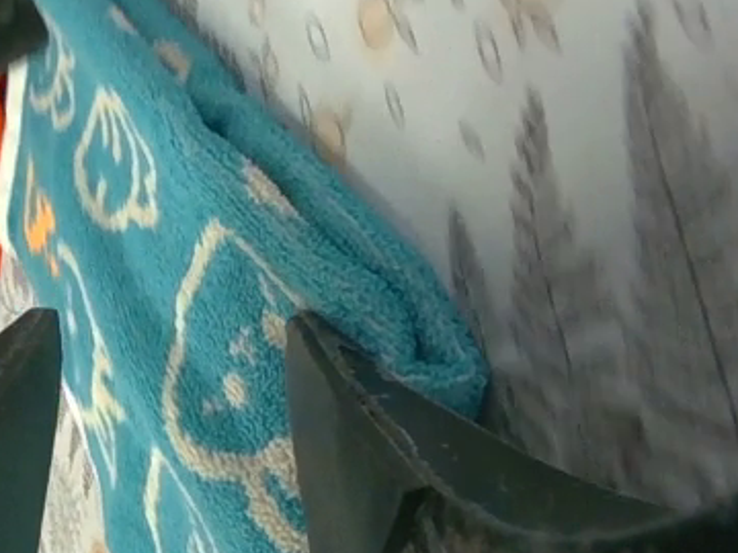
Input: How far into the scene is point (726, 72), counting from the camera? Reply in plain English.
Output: Approximately 8.8 cm.
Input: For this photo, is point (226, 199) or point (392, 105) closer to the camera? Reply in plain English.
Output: Point (392, 105), I think.
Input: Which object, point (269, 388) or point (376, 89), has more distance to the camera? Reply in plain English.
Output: The more distant is point (269, 388).
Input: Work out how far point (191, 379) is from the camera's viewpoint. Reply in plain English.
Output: 18.2 cm or so.
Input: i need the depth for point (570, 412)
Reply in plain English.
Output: The depth is 10.9 cm.
